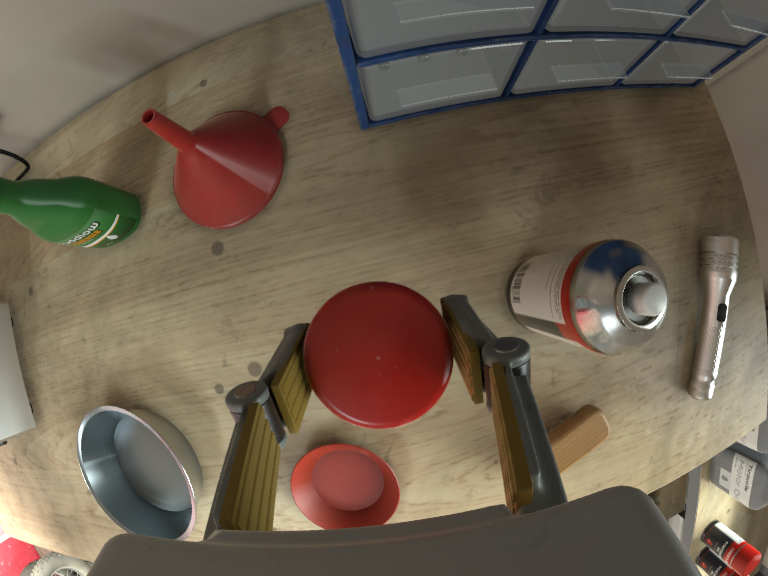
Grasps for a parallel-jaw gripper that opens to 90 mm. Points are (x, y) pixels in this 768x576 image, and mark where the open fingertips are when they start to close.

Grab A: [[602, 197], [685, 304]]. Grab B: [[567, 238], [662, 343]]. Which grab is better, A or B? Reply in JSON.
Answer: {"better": "B", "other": "slips"}

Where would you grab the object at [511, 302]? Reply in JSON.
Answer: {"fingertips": [[555, 346], [666, 251]]}

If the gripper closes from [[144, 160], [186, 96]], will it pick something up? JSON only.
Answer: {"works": true}

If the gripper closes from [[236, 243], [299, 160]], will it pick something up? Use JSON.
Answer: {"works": false, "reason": "slips"}

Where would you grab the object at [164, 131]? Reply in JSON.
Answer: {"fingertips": [[166, 155], [188, 114]]}

